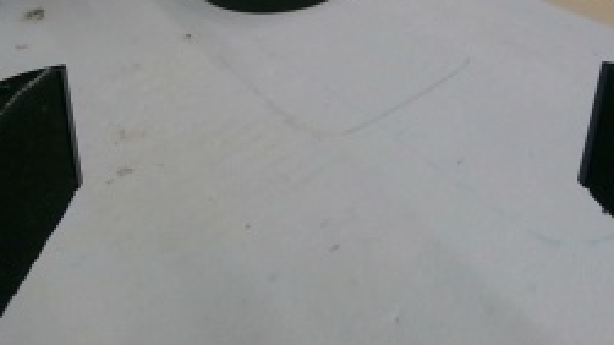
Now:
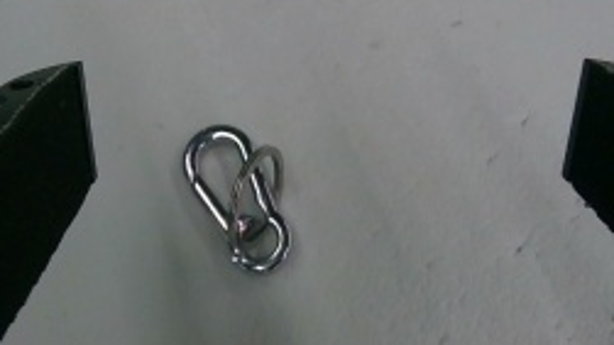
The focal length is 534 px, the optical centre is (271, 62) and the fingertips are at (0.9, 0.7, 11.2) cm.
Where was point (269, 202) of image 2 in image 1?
out of view
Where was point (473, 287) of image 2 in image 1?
out of view
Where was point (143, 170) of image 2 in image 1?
out of view
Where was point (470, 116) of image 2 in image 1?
[354, 323]
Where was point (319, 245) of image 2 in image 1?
out of view
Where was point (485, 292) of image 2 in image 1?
out of view
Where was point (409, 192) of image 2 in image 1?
out of view
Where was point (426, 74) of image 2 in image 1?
[315, 294]
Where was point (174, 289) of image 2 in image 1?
out of view
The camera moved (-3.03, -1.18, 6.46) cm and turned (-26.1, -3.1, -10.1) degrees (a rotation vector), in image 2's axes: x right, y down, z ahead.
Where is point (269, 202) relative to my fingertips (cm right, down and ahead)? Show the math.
In image 1: out of view, so can't triangulate
Depth ~ 16.1 cm
Right of the camera = (x - centre x) * depth / focal length = (269 - 271) * 16.1 / 534 = -0.1 cm
Down from the camera = (y - centre y) * depth / focal length = (202 - 62) * 16.1 / 534 = 4.2 cm
Offset = (right, down, depth) - fingertips = (-0.1, 4.2, 16.1) - (0.9, 0.7, 11.2) = (-1.0, 3.5, 4.9) cm
If I closed now, would that point be between the fingertips? no
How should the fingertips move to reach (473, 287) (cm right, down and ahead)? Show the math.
In image 1: out of view, so can't triangulate
Depth ~ 15.2 cm
Right of the camera = (x - centre x) * depth / focal length = (473 - 271) * 15.2 / 534 = 5.7 cm
Down from the camera = (y - centre y) * depth / focal length = (287 - 62) * 15.2 / 534 = 6.4 cm
Offset = (right, down, depth) - fingertips = (5.7, 6.4, 15.2) - (0.9, 0.7, 11.2) = (4.8, 5.7, 4.0) cm
If I closed now, would that point be between the fingertips? no
